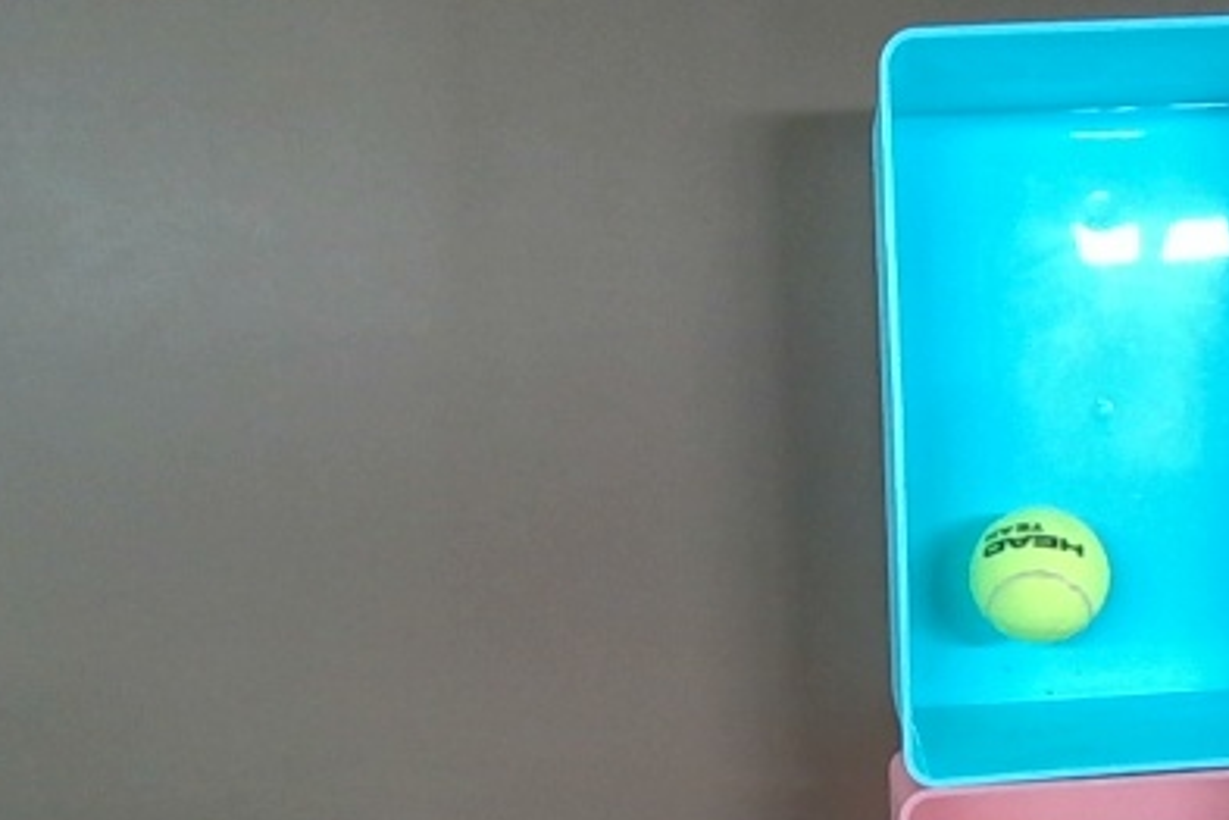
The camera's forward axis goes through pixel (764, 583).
Estimate the camera-relative 3D coordinates of the tennis ball. Units: millimeters. Axes: x forward, y left, z up.
Answer: 571, -130, 10
